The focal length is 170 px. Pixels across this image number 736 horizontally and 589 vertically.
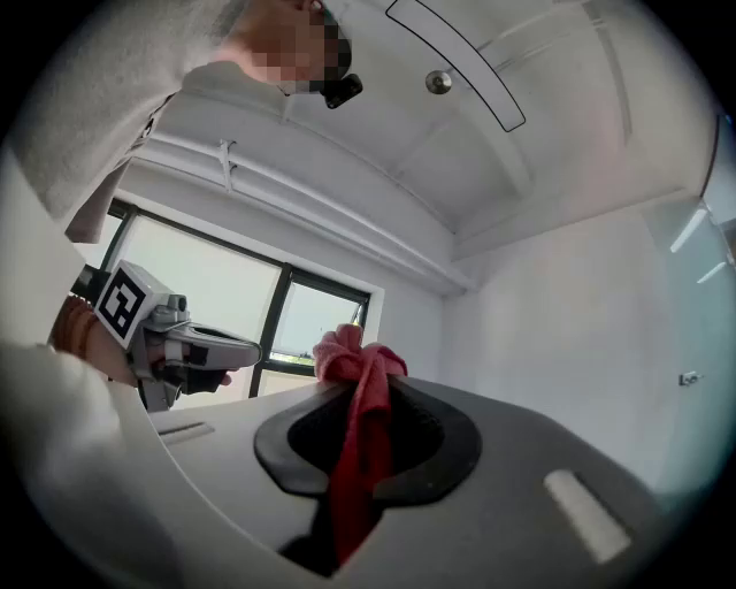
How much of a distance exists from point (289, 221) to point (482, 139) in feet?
6.908

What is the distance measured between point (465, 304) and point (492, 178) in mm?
1618

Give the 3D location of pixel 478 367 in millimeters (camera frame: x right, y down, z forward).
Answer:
(1141, 836, 1579)

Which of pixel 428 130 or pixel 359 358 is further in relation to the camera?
pixel 428 130

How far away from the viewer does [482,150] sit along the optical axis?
142.0cm

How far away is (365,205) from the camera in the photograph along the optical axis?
5.494 ft

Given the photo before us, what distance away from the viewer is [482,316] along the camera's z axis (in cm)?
175.8

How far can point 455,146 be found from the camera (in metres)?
1.496

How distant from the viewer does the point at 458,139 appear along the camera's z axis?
1416 mm

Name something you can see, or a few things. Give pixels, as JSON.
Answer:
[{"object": "red cloth", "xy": [358, 437]}]

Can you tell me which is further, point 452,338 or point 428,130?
point 452,338

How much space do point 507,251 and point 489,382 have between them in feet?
4.783

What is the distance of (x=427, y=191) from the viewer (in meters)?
2.147

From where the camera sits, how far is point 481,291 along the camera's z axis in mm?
1872

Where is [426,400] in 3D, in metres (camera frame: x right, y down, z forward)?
(0.026, 0.052, 0.071)

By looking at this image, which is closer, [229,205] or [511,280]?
[229,205]

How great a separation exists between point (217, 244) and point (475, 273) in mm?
2759

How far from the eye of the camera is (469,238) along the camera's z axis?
222.3 cm
